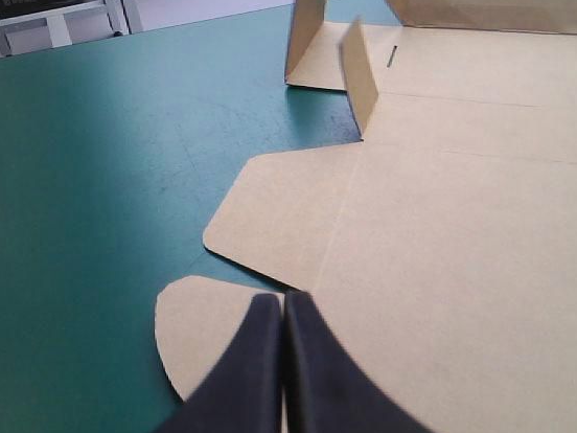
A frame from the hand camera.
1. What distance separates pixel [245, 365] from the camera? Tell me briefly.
Pixel [245, 365] appears at a camera distance of 8.6 cm.
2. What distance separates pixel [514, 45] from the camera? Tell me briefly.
Pixel [514, 45] appears at a camera distance of 59.1 cm.
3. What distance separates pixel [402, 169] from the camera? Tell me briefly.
Pixel [402, 169] appears at a camera distance of 42.6 cm.
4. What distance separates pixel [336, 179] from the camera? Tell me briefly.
Pixel [336, 179] appears at a camera distance of 42.3 cm.
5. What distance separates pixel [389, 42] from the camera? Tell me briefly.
Pixel [389, 42] appears at a camera distance of 61.7 cm.
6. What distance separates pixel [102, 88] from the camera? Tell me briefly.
Pixel [102, 88] appears at a camera distance of 58.0 cm.
